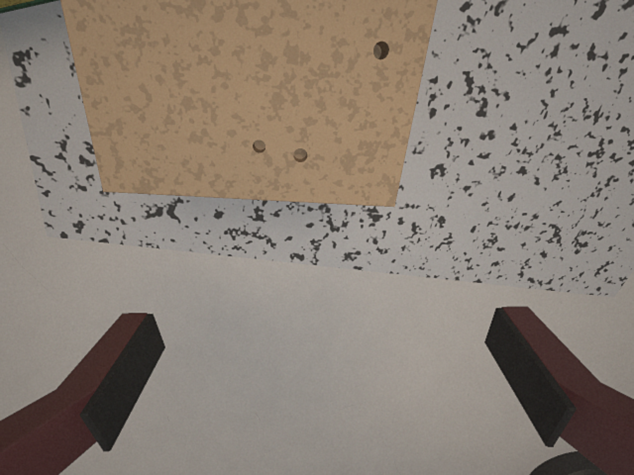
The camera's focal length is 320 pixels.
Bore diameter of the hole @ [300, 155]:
0.5 centimetres
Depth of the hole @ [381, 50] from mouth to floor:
0.9 centimetres
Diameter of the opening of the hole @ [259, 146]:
0.4 centimetres
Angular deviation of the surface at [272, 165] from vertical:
90 deg
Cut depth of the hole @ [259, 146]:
0.6 centimetres
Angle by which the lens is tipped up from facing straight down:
27 deg
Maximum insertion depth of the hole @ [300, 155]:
0.5 centimetres
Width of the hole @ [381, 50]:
0.5 centimetres
